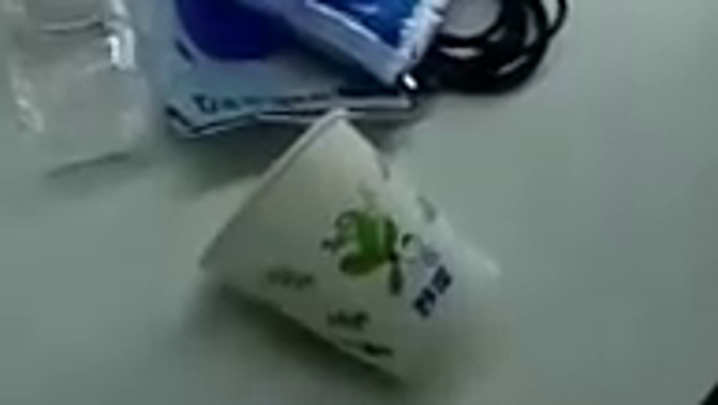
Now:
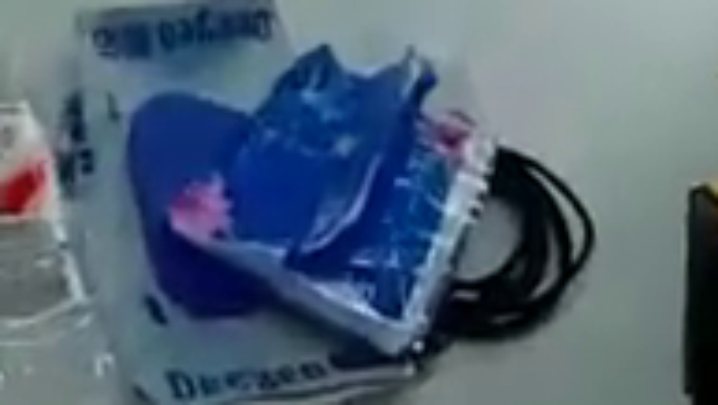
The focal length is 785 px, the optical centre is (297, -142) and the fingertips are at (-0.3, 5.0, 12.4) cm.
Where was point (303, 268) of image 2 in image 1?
out of view
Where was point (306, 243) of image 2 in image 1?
out of view
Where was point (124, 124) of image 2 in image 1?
out of view
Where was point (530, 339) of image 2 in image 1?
[514, 96]
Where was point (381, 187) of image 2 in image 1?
out of view
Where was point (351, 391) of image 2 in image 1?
[355, 114]
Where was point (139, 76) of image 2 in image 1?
out of view
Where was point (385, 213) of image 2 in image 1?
out of view
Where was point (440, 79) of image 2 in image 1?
out of view
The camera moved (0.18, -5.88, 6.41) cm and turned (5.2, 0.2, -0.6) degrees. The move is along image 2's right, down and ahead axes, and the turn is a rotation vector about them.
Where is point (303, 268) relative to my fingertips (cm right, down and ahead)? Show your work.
Same point in image 1: out of view, so can't triangulate
Estimated depth ≈ 24.9 cm
Right of the camera ≈ 0.2 cm
Down from the camera ≈ 14.4 cm
Offset = (right, down, depth) - fingertips = (0.2, 14.4, 24.9) - (-0.3, 5.0, 12.4) = (0.5, 9.4, 12.5) cm
Between the fingers? no
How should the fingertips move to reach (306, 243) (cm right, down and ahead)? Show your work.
Same point in image 1: out of view, so can't triangulate
Estimated depth ≈ 25.3 cm
Right of the camera ≈ 0.3 cm
Down from the camera ≈ 13.6 cm
Offset = (right, down, depth) - fingertips = (0.3, 13.6, 25.3) - (-0.3, 5.0, 12.4) = (0.6, 8.6, 12.9) cm
Between the fingers? no
